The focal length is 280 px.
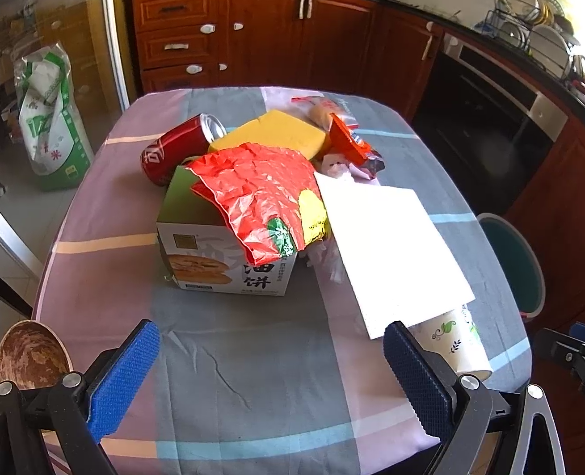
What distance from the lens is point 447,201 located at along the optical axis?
1.241 ft

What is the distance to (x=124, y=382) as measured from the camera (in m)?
0.070

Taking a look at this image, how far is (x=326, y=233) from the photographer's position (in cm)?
20.2

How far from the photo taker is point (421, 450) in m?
0.174

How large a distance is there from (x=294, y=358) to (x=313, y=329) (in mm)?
31

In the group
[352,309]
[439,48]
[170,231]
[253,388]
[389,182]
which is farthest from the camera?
[439,48]

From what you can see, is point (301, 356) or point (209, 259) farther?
point (301, 356)

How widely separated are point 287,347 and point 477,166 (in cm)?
86.6

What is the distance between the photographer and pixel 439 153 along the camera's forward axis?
0.919 m

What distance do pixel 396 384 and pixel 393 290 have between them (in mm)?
97

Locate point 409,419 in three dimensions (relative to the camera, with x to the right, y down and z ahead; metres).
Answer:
(0.107, 0.158, 0.188)

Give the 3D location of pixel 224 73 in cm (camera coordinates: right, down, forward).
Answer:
(-33.6, -86.6, 122.3)

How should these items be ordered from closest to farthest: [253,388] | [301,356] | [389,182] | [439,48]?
[253,388]
[301,356]
[389,182]
[439,48]

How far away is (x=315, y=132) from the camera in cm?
28.2

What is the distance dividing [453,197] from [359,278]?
1.023 ft

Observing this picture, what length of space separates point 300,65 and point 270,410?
1.506 metres

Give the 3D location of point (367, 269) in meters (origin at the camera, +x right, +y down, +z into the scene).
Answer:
(0.053, 0.022, 0.189)

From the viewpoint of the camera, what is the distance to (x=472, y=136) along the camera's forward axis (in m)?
0.734

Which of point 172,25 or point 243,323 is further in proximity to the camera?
point 172,25

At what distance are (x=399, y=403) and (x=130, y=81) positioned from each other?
1572mm

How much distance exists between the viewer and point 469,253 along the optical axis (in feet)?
1.046

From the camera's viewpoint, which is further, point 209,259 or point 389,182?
point 389,182

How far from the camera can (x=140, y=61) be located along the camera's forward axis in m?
1.038
